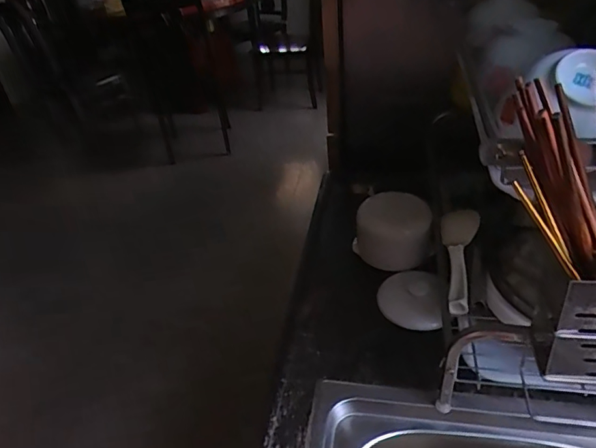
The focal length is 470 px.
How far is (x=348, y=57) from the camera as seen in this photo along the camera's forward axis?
0.98m

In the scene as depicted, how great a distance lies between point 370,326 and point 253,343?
4.645 feet

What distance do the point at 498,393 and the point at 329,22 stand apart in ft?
2.25

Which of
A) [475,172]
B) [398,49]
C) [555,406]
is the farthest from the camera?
[398,49]

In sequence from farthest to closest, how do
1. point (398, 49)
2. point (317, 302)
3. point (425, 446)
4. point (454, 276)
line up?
point (398, 49)
point (317, 302)
point (454, 276)
point (425, 446)

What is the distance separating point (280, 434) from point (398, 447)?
0.16 meters

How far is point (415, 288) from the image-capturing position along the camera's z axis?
68.3 centimetres

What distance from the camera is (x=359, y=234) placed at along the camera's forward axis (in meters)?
0.76

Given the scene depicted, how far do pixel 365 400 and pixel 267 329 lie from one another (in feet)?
5.11

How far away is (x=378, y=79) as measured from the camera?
1.02 metres

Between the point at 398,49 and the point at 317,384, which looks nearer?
the point at 317,384

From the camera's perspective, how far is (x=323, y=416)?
56.1 centimetres

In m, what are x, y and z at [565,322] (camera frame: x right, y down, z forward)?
(0.203, 0.075, 0.356)

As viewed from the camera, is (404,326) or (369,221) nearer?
(404,326)

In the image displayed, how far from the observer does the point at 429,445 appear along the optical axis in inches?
23.34

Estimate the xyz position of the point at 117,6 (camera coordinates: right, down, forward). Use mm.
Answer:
(-905, -1087, 2336)

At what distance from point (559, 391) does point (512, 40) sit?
0.40 meters

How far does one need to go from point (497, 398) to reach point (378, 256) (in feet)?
0.89

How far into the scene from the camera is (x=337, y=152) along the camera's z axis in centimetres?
106.1

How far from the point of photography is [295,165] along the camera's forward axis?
2595 mm

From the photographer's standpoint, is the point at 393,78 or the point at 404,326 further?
the point at 393,78

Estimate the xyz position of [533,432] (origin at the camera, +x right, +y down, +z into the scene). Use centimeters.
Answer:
(27.4, 24.2, 54.4)

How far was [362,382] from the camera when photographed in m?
0.59
